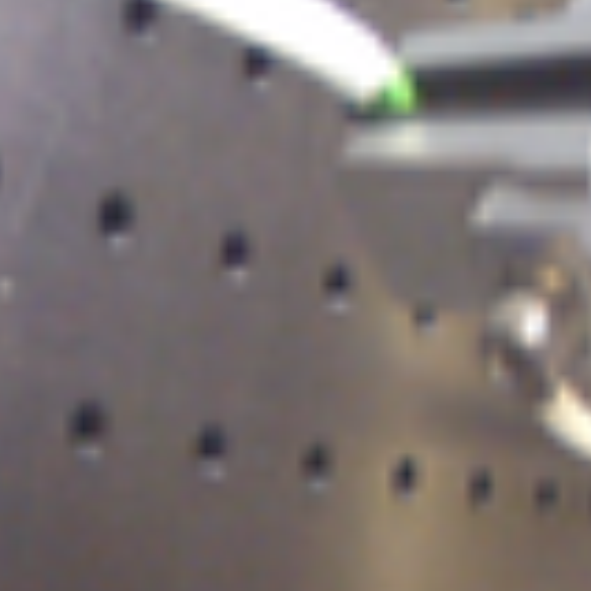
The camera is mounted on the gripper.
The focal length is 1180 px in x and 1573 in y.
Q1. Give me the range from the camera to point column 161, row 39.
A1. Approx. 7.5 inches.

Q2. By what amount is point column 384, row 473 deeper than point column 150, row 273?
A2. Approx. 1.6 inches.

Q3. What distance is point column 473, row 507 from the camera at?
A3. Approx. 10.0 inches.

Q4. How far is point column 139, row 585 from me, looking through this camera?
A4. Approx. 7.6 inches.

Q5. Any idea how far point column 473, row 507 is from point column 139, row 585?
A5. Approx. 3.5 inches.

